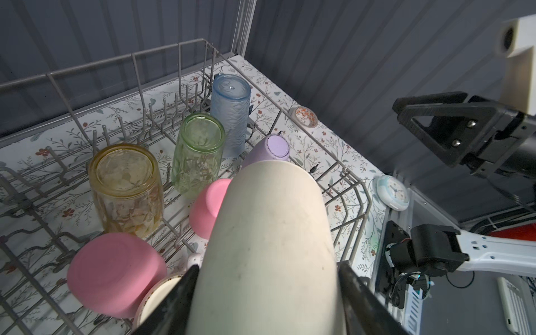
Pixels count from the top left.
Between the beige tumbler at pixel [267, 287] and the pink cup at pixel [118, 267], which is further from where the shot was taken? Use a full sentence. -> Comparing the beige tumbler at pixel [267, 287] and the pink cup at pixel [118, 267], the more distant object is the pink cup.
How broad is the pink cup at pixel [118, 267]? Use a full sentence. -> To grasp the pink cup at pixel [118, 267], the gripper must open about 77 millimetres.
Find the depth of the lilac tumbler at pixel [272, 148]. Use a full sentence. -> The camera sees the lilac tumbler at pixel [272, 148] at a depth of 331 millimetres.
